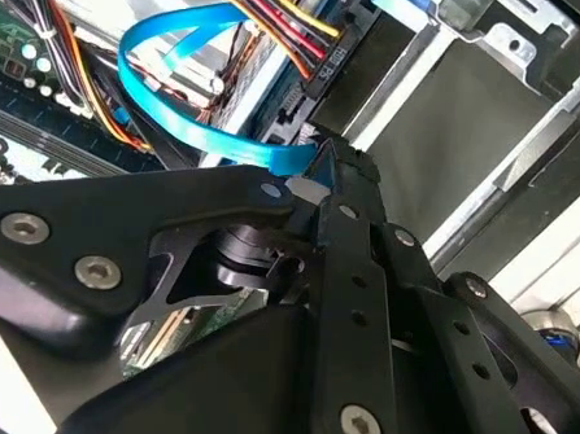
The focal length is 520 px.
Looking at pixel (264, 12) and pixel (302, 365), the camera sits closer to pixel (302, 365).
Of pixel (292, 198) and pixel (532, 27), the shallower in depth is pixel (292, 198).
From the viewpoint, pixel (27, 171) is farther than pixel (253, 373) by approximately 261 mm.
